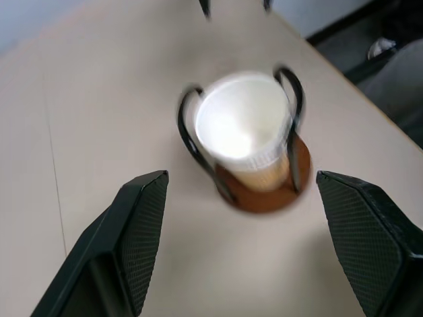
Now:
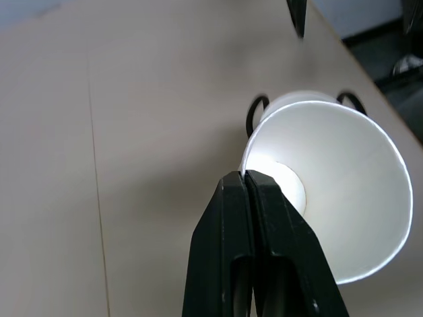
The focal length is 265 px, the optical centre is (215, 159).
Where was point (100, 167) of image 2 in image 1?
[64, 200]
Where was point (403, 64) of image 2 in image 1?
[376, 48]
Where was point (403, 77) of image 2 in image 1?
[378, 60]
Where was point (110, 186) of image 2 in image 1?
[74, 219]
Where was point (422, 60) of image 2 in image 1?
[393, 42]
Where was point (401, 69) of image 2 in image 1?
[374, 53]
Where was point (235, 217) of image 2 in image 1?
on the gripper
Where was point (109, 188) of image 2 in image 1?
[74, 221]
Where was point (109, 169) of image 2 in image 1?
[72, 200]
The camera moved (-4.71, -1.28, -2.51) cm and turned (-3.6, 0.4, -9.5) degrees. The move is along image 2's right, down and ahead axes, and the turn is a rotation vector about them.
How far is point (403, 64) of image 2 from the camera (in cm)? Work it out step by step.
Match in image 1: (376, 48)
Lens distortion: small
With the camera's turn undone = (376, 48) rotated by (3.6, -0.4, 9.5) degrees = (395, 57)
Disparity in x = 395 - 403 = -8 px, too small to triangulate
Depth by eye ≈ 96.8 cm
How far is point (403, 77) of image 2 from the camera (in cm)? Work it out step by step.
Match in image 1: (378, 60)
Lens distortion: too large to triangulate
Depth by eye ≈ 95.3 cm
